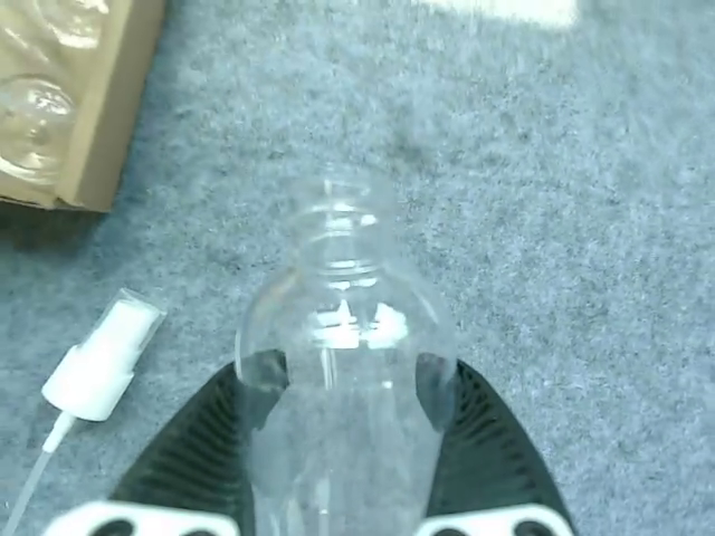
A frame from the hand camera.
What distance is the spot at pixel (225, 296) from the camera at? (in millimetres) Looks like 187 millimetres.
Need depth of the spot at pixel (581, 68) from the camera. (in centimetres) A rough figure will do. Somewhere near 21 centimetres.
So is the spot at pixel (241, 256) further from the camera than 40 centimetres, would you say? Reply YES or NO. NO.
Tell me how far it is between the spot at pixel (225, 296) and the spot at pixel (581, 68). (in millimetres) Roughly 173 millimetres.
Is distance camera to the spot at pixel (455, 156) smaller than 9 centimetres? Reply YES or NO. NO.
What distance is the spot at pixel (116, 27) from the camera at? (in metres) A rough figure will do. Depth: 0.14 metres.
